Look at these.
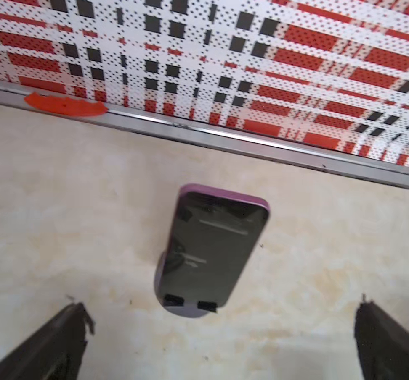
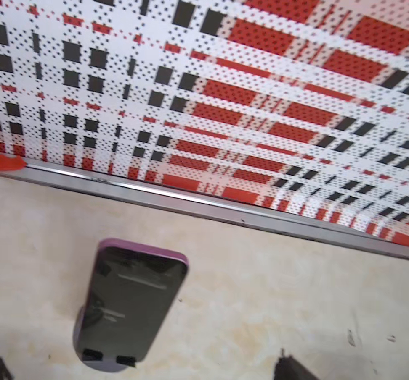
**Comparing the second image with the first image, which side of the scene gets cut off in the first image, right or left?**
right

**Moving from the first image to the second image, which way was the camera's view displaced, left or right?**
right

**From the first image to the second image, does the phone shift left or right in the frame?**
left

